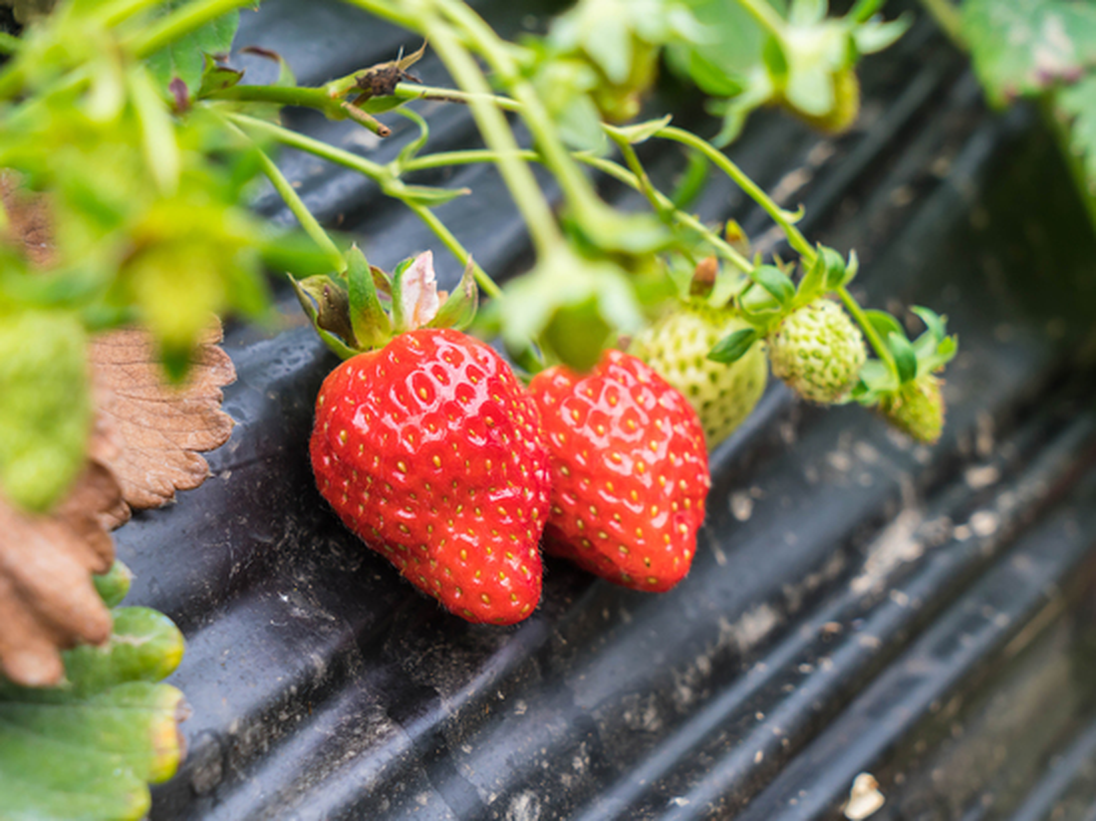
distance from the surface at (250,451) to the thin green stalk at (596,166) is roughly 7 cm
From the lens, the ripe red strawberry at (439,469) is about 16 cm away.
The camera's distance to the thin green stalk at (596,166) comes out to 19 cm.
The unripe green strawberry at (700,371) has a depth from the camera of 19 cm.
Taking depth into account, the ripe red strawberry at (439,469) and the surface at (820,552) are 10 cm apart.
